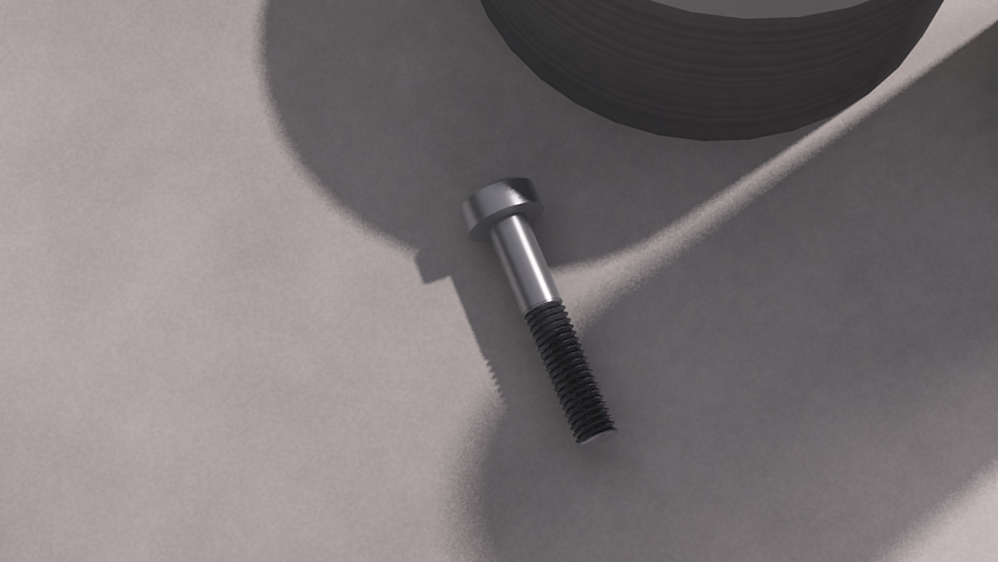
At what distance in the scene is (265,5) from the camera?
0.278 m

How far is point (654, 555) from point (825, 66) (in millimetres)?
92

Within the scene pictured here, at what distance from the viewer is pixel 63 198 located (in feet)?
0.868

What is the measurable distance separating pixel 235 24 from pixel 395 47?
0.108 feet

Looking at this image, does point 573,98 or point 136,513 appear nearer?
point 136,513

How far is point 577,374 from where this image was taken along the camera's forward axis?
24.2 centimetres

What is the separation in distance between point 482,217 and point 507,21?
43 mm

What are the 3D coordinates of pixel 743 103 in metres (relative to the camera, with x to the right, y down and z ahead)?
(0.045, -0.033, 0.253)

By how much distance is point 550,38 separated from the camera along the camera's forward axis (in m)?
0.255

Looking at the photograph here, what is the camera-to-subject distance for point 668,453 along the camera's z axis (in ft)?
0.815

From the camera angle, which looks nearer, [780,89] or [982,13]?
[780,89]

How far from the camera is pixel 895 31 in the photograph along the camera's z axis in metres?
0.244

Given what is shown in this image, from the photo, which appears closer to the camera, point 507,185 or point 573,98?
point 507,185

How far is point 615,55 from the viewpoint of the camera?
245mm

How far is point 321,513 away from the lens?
245 millimetres

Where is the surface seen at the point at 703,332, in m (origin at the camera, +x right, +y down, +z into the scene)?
(0.038, 0.010, 0.256)

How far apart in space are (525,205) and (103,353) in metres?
0.083

